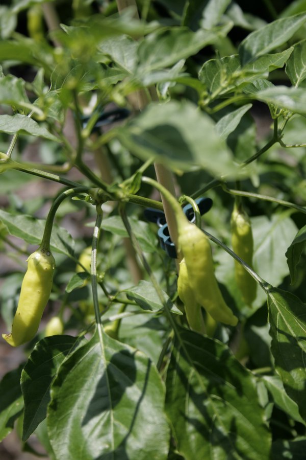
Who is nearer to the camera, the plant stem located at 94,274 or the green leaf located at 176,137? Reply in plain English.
The green leaf is nearer.
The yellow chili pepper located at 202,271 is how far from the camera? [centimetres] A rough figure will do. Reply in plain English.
I'd say 37 centimetres.
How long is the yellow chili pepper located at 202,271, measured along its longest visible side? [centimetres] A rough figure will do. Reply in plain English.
5 centimetres or so.
